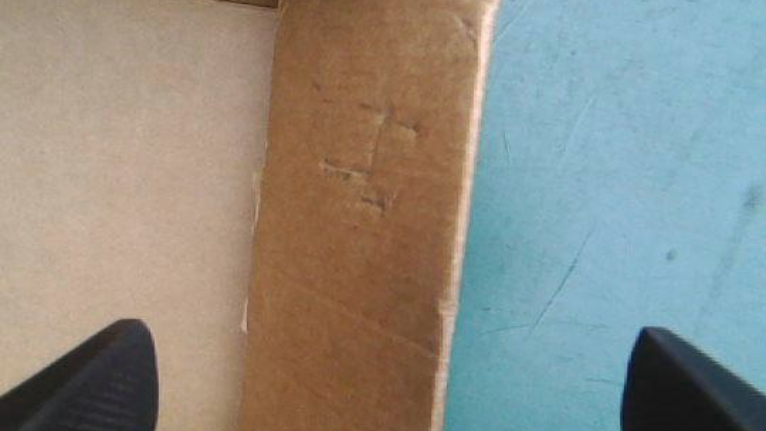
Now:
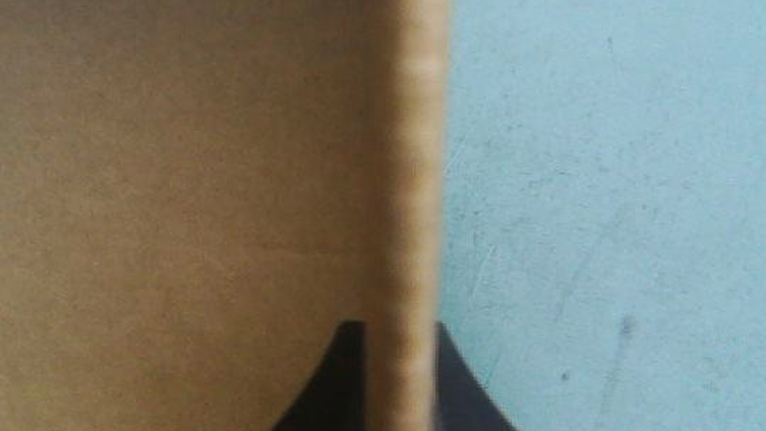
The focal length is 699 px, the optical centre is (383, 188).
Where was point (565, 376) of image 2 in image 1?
[670, 255]
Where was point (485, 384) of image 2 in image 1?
[573, 264]
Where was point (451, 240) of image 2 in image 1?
[540, 88]
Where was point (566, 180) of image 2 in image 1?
[695, 10]
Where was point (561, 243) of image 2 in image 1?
[680, 93]
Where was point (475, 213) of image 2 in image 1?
[573, 53]
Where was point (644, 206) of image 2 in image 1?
out of view
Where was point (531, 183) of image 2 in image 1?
[648, 13]
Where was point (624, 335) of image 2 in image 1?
[748, 208]
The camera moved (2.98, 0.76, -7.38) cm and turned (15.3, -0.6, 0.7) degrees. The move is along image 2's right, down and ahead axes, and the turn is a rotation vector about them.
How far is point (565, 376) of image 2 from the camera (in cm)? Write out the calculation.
Same point in image 1: (670, 255)
Lens distortion: small
Without the rotation = (670, 255) rotated by (-15.3, 0.6, -0.7) degrees = (699, 450)
Parallax in x = 699 - 565 = 134 px
Pixels from centre = 699 - 383 = 316 px
Depth = (focal length * move right - pixels from centre * move ahead) / parallax = (699 * 2.98 - 316 * (-7.38)) / 134 = (2083.02 - (-2332.08)) / 134 = 4415.1 / 134 = 32.9 cm
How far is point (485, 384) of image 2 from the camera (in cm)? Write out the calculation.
Same point in image 1: (573, 264)
Lens distortion: small
Without the rotation = (573, 264) rotated by (-15.3, 0.6, -0.7) degrees = (596, 461)
Parallax in x = 596 - 485 = 111 px
Pixels from centre = 596 - 383 = 213 px
Depth = (focal length * move right - pixels from centre * move ahead) / parallax = (699 * 2.98 - 213 * (-7.38)) / 111 = (2083.02 - (-1571.94)) / 111 = 3654.96 / 111 = 32.9 cm
